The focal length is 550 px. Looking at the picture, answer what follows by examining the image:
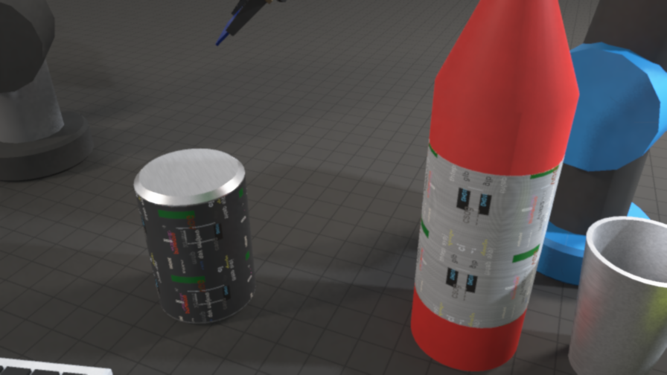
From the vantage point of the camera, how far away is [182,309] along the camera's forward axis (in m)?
0.391

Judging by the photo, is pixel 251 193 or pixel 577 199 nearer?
pixel 577 199

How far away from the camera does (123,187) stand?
56.8 cm

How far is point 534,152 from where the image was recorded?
281mm

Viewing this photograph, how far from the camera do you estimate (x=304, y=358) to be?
0.374 m

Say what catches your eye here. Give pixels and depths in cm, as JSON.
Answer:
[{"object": "can", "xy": [197, 234], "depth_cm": 35.7}]

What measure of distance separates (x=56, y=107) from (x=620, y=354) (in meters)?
0.577

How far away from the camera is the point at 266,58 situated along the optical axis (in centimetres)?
92.8

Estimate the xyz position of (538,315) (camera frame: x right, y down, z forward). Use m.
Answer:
(0.153, 0.095, 0.409)

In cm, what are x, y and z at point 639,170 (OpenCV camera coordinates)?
(22.9, -1.3, 41.1)

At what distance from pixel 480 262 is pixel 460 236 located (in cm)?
2.0

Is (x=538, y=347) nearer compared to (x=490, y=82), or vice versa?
(x=490, y=82)

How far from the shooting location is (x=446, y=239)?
32.3 cm

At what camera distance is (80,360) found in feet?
1.223

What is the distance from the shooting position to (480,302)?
33.3 cm

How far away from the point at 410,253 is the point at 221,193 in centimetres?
19.0

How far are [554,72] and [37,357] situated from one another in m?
0.371

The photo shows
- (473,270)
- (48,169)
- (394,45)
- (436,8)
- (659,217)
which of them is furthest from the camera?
(436,8)
